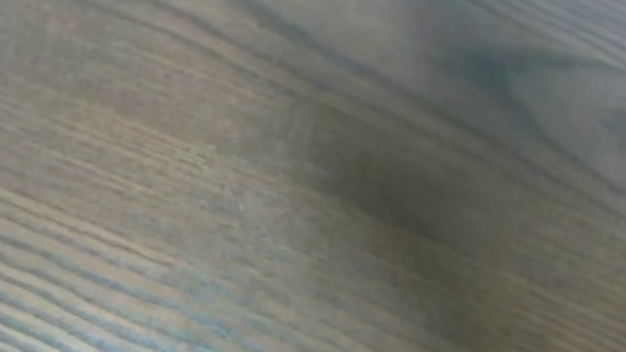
Taking point 141,262 as the reference, how far behind it is point 593,13 in depth? Reply in plain English.
Approximately 8.0 centimetres.
Is it the case that point 287,304 lies farther from the camera than point 546,84? (Y/N)
N.
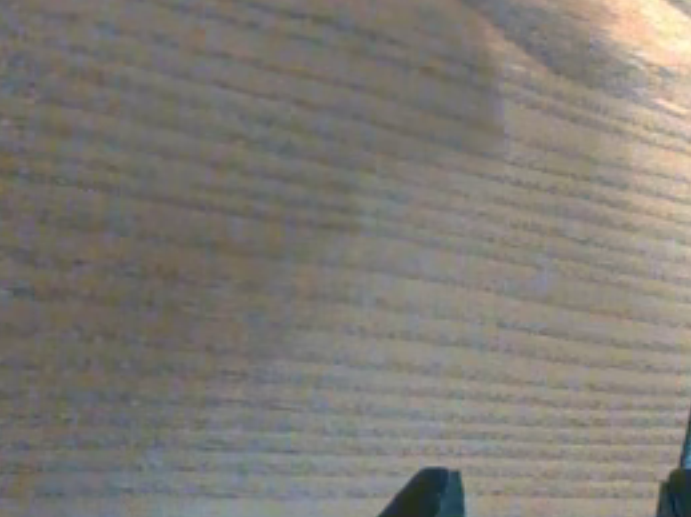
Taking point 329,35 as the reference, how far behind it is point 598,318 in depth? Reply in plain English.
Approximately 2.9 centimetres.
Is it the case that point 60,38 lies farther from the camera than point 404,305? (Y/N)
N.
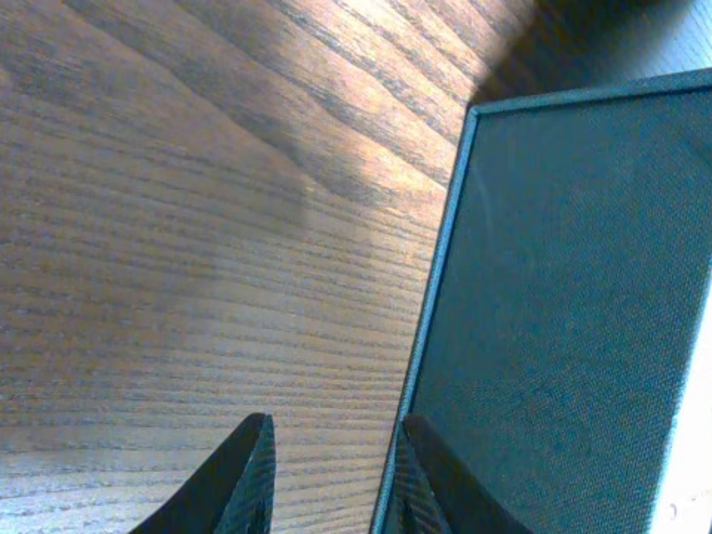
Taking point 540,505 as the reference, how far behind it is point 432,399 in depth? Reply in plain English.
Approximately 3.1 centimetres.
Is it the case that point 586,36 lies farther from the camera than point 91,150? (Y/N)
Y.
